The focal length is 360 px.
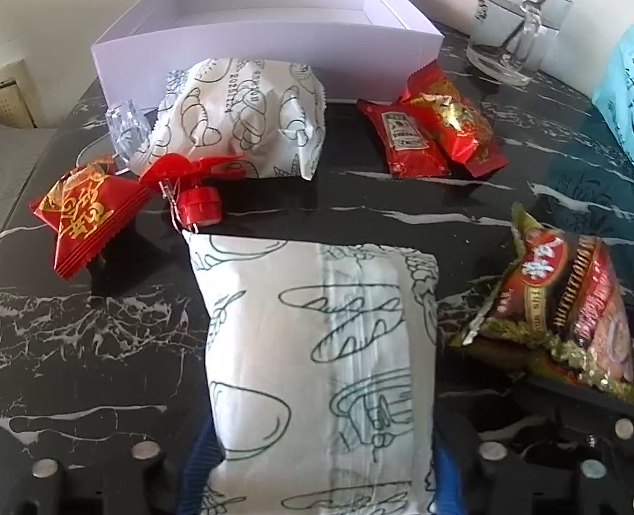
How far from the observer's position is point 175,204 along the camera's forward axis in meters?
0.149

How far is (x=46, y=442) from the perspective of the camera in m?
0.102

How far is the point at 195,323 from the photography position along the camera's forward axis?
13.8cm

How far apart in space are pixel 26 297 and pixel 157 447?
0.129 metres

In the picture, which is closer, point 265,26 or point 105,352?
point 105,352

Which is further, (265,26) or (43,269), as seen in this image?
(265,26)

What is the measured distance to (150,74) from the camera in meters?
0.193

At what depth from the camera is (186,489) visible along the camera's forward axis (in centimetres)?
6.2

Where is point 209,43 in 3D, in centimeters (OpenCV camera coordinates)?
(-6.4, -12.9, 18.3)

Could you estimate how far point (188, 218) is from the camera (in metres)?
0.147

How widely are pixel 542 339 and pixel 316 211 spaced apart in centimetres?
11.6

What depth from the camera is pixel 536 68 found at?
0.272 meters

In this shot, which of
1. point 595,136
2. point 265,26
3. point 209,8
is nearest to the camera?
point 265,26

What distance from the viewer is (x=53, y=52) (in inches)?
21.46

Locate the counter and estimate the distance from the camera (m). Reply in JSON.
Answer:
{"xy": [96, 328], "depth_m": 0.132}

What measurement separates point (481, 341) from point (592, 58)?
41.1 cm

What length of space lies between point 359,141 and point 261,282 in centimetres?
14.7

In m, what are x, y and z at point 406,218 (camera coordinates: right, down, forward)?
(0.044, -0.020, 0.176)
